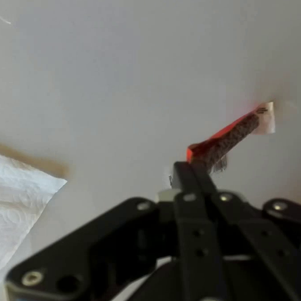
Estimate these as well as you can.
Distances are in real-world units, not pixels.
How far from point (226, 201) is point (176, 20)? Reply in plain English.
My estimate is 20.2 centimeters.

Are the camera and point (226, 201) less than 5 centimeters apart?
No

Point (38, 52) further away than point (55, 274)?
Yes

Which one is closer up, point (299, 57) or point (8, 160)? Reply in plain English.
Point (8, 160), by the look of it.

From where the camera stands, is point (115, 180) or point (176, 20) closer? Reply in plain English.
Point (176, 20) is nearer.

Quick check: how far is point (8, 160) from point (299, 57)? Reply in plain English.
approx 31.1 centimeters

